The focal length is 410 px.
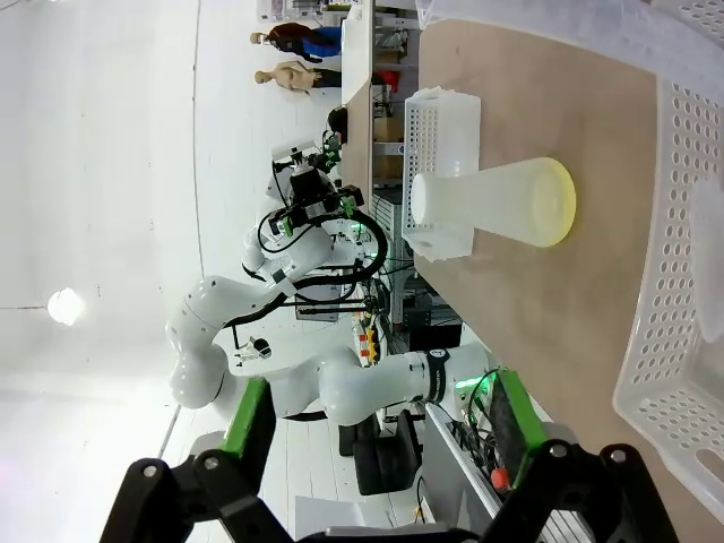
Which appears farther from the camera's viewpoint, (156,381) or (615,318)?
(156,381)

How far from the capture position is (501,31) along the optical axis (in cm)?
50.1

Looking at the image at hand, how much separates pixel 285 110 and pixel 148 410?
3518 mm

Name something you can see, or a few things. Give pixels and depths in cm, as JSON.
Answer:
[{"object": "flask", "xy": [487, 205], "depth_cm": 31.6}]

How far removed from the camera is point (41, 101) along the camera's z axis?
3363 mm

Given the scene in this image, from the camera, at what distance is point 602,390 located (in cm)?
36.1

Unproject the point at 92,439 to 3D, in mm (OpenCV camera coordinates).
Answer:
(-2536, 1501, 3014)

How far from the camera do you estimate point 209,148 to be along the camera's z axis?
4.190 metres

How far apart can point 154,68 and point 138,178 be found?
1.258 metres

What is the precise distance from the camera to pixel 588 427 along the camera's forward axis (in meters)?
0.377

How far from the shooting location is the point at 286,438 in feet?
11.106

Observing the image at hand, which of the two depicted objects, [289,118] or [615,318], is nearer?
[615,318]

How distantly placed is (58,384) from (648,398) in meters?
5.093

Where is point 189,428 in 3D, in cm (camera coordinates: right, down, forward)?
(-163.5, 139.9, 341.5)

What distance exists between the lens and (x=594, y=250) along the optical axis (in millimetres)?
375

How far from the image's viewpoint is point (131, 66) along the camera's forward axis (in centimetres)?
361.6

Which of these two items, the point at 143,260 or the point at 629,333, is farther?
the point at 143,260

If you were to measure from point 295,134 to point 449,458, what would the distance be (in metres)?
4.135
